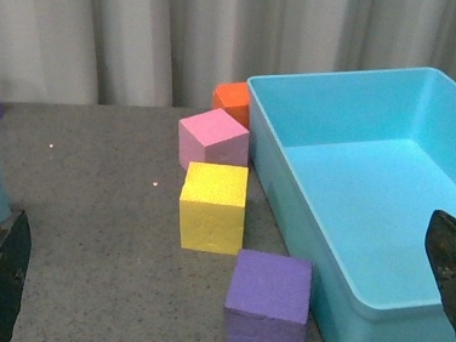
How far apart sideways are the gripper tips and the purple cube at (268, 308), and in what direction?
2.2 inches right.
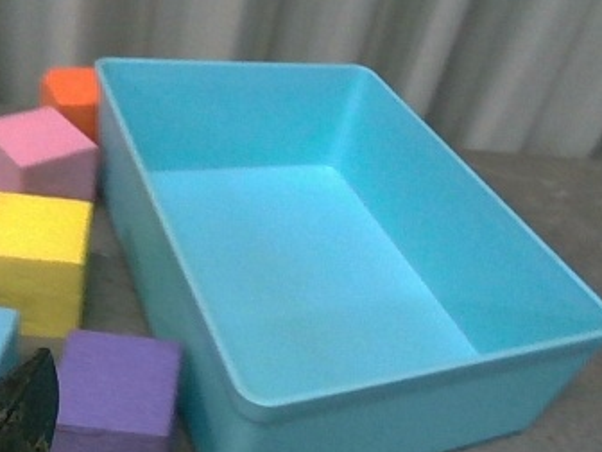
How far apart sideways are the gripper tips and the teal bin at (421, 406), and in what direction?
2.5 inches right.
